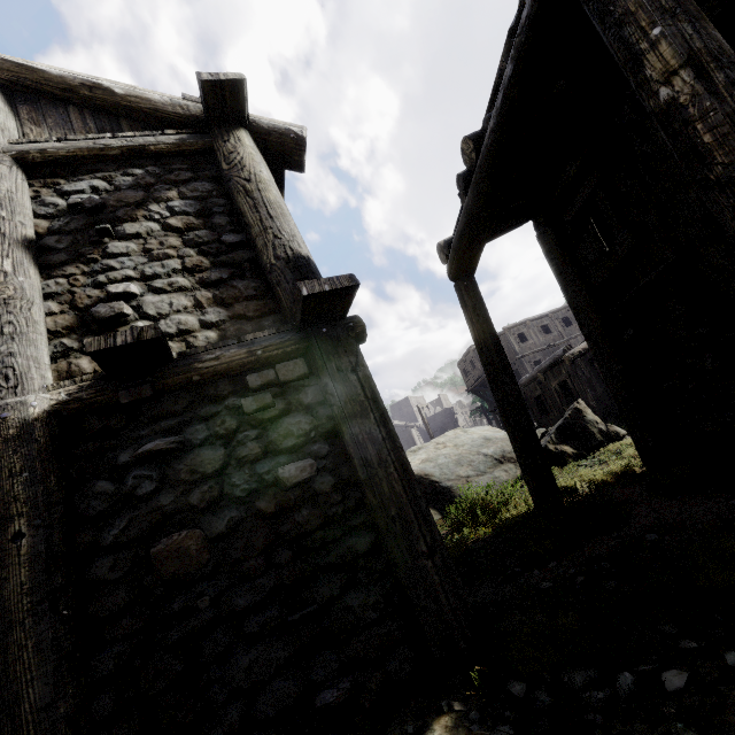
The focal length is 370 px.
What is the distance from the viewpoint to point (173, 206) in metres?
3.91

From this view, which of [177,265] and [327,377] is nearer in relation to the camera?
[327,377]

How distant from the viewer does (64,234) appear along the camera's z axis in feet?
11.6

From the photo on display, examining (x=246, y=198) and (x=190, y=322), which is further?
(x=246, y=198)

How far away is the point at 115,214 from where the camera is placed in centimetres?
373

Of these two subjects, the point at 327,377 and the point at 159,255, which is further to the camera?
the point at 159,255

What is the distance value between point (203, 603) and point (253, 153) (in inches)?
176

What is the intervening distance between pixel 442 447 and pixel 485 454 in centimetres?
167

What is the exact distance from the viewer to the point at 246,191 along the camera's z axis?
13.1 ft

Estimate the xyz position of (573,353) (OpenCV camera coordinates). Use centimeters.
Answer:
(790, -55, 1409)

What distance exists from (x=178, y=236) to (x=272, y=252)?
3.29 ft

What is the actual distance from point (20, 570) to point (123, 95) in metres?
4.91

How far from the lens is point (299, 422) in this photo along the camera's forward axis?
10.4 ft

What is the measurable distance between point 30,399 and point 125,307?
0.99 m

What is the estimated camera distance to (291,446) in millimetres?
3076

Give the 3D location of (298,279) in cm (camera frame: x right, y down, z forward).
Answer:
(-67, -85, 355)

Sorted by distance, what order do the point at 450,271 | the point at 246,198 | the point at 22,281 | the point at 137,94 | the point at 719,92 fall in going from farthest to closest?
the point at 450,271, the point at 137,94, the point at 246,198, the point at 22,281, the point at 719,92

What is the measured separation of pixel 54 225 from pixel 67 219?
0.40 feet

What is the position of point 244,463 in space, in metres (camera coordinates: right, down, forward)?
(-0.99, 0.77, 2.93)

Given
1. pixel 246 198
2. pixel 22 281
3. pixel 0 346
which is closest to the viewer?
pixel 0 346

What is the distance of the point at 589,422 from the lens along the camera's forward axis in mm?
10164

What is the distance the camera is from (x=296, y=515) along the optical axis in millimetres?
2898

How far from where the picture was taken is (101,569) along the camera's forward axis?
2496 mm
